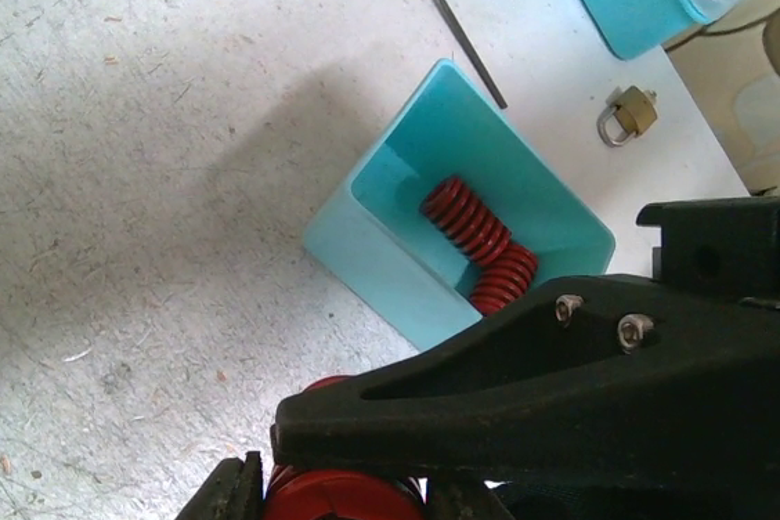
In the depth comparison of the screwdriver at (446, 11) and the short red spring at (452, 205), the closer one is the short red spring.
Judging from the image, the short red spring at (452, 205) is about 55 mm long.
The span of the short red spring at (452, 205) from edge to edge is 27 mm.
